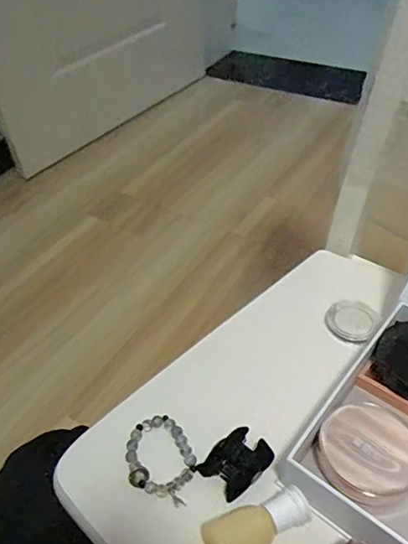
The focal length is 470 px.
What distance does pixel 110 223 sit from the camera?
1.24 m

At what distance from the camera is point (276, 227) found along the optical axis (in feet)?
3.95

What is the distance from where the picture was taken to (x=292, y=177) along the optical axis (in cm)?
133.0

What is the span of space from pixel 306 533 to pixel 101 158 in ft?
4.14

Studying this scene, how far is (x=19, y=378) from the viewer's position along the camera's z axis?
914mm

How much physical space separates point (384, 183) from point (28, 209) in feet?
3.33

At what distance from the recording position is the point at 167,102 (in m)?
1.62

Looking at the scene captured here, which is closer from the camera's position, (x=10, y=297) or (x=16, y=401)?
(x=16, y=401)

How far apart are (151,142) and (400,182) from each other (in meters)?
1.03

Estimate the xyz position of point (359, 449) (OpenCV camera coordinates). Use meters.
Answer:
(0.115, 0.132, 0.356)

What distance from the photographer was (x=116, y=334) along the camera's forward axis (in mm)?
977

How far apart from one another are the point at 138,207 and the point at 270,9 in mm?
1445

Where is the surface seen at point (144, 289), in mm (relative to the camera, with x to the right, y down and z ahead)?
(-134, 39, 1052)

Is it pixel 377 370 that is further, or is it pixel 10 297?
pixel 10 297

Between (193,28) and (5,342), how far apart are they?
142.3 centimetres

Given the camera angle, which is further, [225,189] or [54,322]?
[225,189]

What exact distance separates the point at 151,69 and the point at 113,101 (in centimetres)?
20.2

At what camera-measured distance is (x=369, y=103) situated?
47.0 cm

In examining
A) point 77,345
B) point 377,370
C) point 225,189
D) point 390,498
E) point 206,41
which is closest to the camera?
point 390,498

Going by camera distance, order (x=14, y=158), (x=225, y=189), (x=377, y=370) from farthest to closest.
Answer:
1. (x=14, y=158)
2. (x=225, y=189)
3. (x=377, y=370)

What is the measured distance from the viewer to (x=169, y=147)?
1.46m

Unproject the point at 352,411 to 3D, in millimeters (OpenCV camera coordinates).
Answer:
(113, 108, 369)

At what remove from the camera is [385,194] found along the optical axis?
57.0 cm
